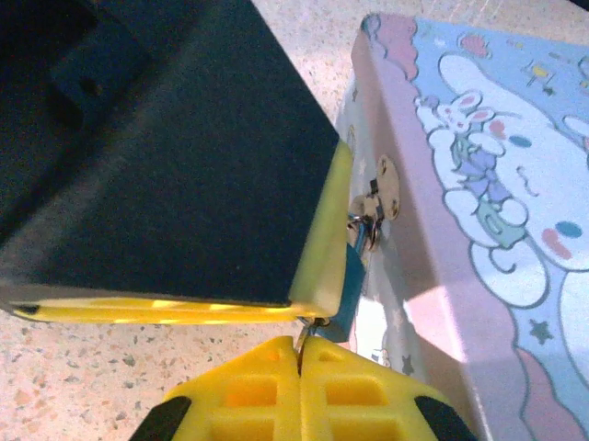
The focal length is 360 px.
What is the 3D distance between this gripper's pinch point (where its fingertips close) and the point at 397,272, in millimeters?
35

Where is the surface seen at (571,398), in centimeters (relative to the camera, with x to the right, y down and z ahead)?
(5.7, 3.6, 7.4)

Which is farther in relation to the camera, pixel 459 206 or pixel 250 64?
pixel 459 206

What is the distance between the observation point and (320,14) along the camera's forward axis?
292 millimetres

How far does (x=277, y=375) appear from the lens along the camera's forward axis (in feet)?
0.235

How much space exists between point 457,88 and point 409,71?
1.8cm

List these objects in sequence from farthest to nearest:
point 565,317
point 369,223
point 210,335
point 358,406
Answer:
1. point 210,335
2. point 369,223
3. point 565,317
4. point 358,406

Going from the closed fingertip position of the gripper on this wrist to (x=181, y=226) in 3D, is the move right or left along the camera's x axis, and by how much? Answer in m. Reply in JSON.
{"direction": "left", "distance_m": 0.016}

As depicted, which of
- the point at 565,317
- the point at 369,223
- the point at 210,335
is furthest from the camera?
the point at 210,335

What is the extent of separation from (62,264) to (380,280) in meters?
0.089

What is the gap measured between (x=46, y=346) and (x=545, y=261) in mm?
160

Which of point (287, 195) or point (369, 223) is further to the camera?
point (369, 223)

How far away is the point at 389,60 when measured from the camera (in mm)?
131

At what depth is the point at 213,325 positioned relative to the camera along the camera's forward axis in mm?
142

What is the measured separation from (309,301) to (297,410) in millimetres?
18

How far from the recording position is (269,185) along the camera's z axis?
0.058 meters

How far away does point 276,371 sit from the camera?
0.240 ft

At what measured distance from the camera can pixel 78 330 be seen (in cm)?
13.2

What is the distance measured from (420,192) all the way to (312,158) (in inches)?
1.65

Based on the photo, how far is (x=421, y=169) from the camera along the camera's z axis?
100 mm

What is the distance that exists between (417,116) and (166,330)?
0.388 ft

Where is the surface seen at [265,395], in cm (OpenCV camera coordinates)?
(-0.6, 3.5, 7.3)

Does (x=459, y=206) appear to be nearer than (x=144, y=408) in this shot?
Yes

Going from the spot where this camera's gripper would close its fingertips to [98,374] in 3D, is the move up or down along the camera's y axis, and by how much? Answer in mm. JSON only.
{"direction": "down", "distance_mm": 18}

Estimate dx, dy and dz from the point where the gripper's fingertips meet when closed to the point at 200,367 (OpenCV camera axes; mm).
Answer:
(-37, 19, 40)

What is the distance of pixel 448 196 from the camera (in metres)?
0.096

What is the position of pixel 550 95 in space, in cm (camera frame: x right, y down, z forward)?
(9.8, -5.0, 13.7)
